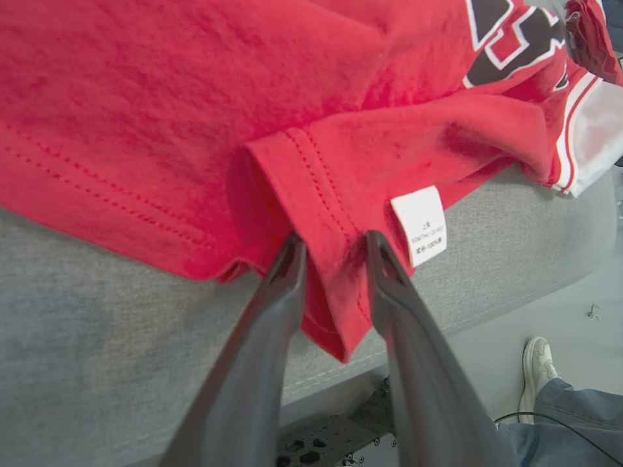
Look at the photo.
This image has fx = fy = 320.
measured distance point (535, 202) to point (513, 429) (centimetres): 60.4
lens-to-point (587, 91) distance (centimetres): 28.0
point (513, 429) vs point (210, 72) closest: point (210, 72)
far object point (407, 52) vs point (535, 202): point (535, 202)
point (313, 229) distance from lens (centimetres): 9.6
range point (407, 52) to point (210, 72) (centimetres): 7.2
estimated depth of point (136, 302) (centimetres): 10.1
